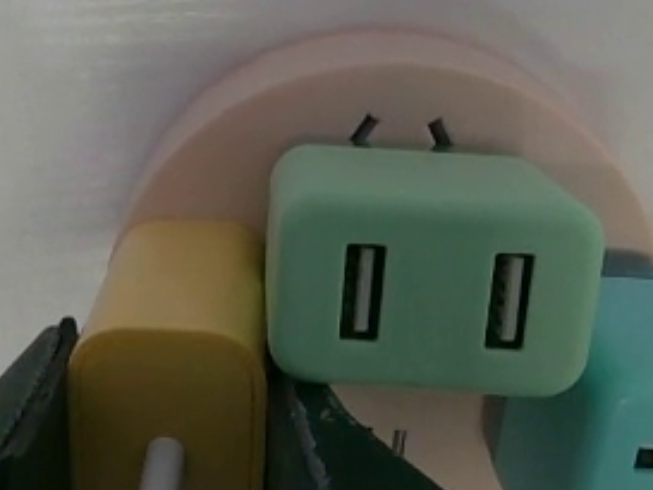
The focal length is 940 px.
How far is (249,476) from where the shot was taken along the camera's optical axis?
89 millimetres

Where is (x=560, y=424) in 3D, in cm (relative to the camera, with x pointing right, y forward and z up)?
(3.3, 13.8, -2.6)

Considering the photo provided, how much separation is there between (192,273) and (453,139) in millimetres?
50

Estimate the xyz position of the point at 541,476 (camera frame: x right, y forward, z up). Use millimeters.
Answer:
(32, 144, -35)

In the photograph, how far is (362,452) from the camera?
10.0 centimetres

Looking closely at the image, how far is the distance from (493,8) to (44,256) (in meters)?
0.10

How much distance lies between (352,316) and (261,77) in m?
0.05

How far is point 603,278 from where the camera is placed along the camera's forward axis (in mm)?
154

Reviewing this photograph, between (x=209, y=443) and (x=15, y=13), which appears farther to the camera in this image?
(x=15, y=13)

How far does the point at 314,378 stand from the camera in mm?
124

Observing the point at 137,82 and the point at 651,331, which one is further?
the point at 137,82

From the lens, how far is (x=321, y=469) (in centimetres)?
9.3

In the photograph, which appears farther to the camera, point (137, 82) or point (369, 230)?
point (137, 82)

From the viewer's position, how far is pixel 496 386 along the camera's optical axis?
0.12 metres

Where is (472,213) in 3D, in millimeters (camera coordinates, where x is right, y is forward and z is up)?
(17, 117, 4)

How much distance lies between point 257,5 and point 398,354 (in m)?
0.08

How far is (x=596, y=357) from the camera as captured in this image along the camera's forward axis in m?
0.13

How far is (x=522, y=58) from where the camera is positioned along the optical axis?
7.01 inches

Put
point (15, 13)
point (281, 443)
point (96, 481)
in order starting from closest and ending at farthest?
point (96, 481)
point (281, 443)
point (15, 13)

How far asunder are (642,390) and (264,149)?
0.07m

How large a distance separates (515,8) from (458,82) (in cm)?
2.9

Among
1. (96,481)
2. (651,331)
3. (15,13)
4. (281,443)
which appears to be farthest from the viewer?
(15,13)

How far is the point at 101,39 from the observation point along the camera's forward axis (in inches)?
6.76
